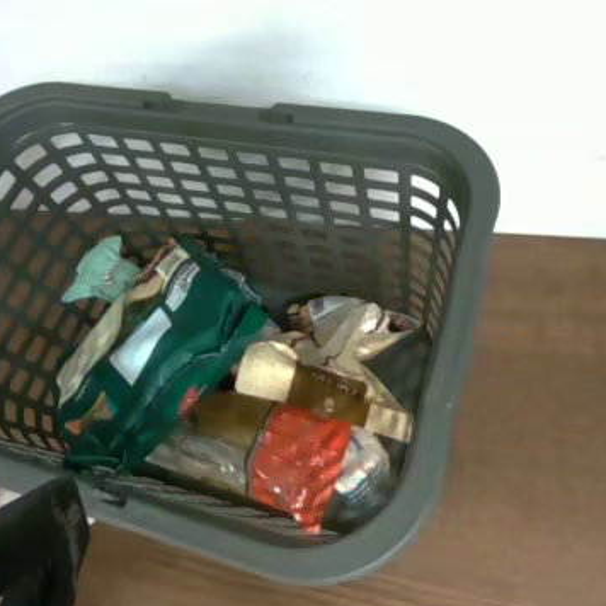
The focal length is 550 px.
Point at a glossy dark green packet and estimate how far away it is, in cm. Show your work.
Pixel: (165, 343)
Endpoints: (70, 444), (229, 275)
Span in pixels = √((229 - 70)² + (444 - 275)²) = 232 px
Actual span ≈ 19.7 cm
Distance from the camera = focal length · actual span / span in pixels = 550 · 19.7 / 232 = 46.7 cm
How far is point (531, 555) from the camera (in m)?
0.504
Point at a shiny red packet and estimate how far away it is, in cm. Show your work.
Pixel: (302, 443)
Endpoints: (280, 508), (312, 412)
Span in pixels = √((312 - 280)² + (508 - 412)²) = 101 px
Actual span ≈ 8.0 cm
Distance from the camera = focal length · actual span / span in pixels = 550 · 8.0 / 101 = 43.6 cm
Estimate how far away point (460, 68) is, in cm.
47.3
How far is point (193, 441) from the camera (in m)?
0.492
